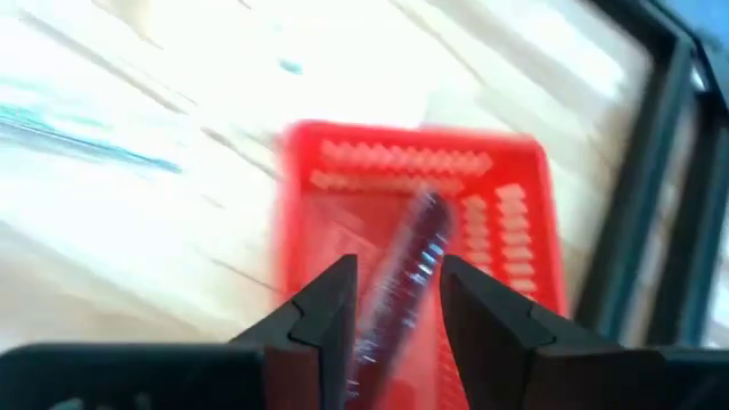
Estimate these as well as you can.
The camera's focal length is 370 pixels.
forward end effector travel left to the dark sachet seen at (424, 232) = 65 millimeters.
the dark sachet seen at (424, 232) sideways correction = Right: 18 millimeters.
